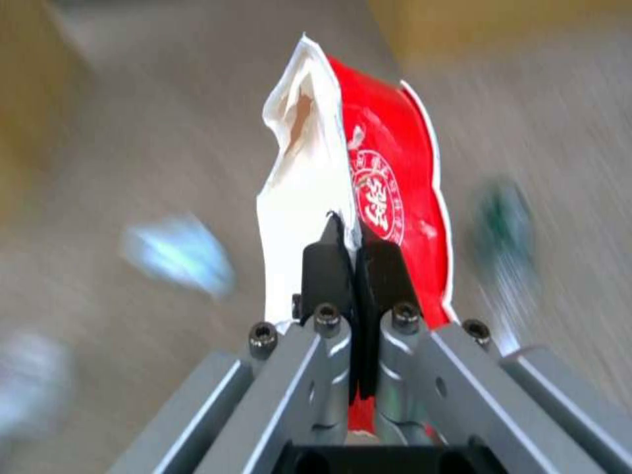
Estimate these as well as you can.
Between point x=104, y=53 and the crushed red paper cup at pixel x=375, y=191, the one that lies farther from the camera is point x=104, y=53.
